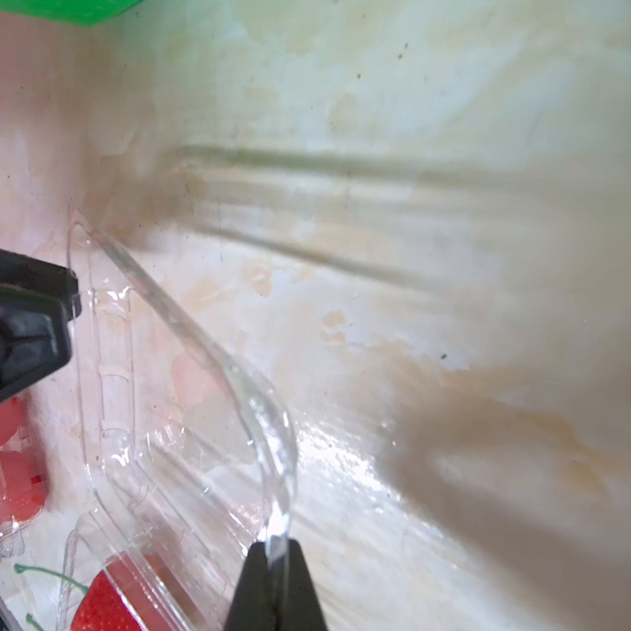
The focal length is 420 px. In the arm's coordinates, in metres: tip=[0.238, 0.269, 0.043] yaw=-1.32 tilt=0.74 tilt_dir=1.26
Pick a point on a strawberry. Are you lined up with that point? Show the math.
Strawberry: at (102, 622)
Where the gripper would land, going straight down: (338, 511)
Gap right in the picture ≈ -0.089 m
Gap up in the picture ≈ -0.061 m
Picture right, in the arm's axes = (cos(yaw), sin(yaw)) = (cos(-1.32), sin(-1.32)) = (0.248, -0.969)
Picture up, in the arm's axes = (-sin(yaw), cos(yaw)) = (0.969, 0.248)
Move = gap right * picture right + gap up * picture up = -0.089 * (0.248, -0.969) + (-0.061) * (0.969, 0.248) = (-0.081, 0.071) m
Goal = tip + move = (0.238, 0.269) + (-0.081, 0.071) = (0.157, 0.340) m
Length of the move = sqrt((-0.081)^2 + 0.071^2) = 0.108 m
Lined up (within 0.02 m)? 0.108 >= 0.02, so no
